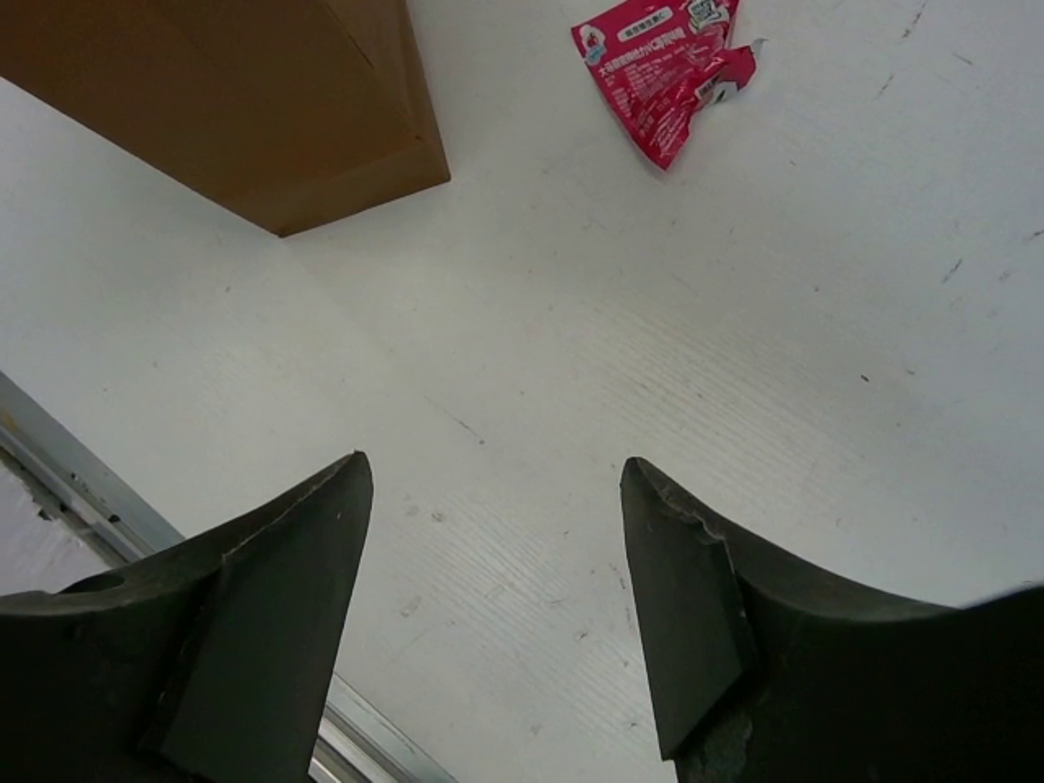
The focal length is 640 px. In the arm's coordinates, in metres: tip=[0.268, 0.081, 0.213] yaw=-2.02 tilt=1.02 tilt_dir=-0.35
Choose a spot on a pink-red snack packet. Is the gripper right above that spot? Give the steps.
Pink-red snack packet: at (661, 61)
Spot straight below the gripper: (570, 476)
Error right in the picture ≈ 0.052 m
Error up in the picture ≈ 0.226 m
Picture right, in the arm's axes = (cos(yaw), sin(yaw)) = (cos(-2.02), sin(-2.02)) = (-0.434, -0.901)
Picture up, in the arm's axes = (-sin(yaw), cos(yaw)) = (0.901, -0.434)
Move = error right * picture right + error up * picture up = 0.052 * (-0.434, -0.901) + 0.226 * (0.901, -0.434) = (0.181, -0.145) m
Goal = tip + move = (0.268, 0.081) + (0.181, -0.145) = (0.449, -0.064) m
Length of the move = sqrt(0.181^2 + (-0.145)^2) = 0.232 m
Lined up (within 0.02 m)? 0.232 >= 0.02, so no
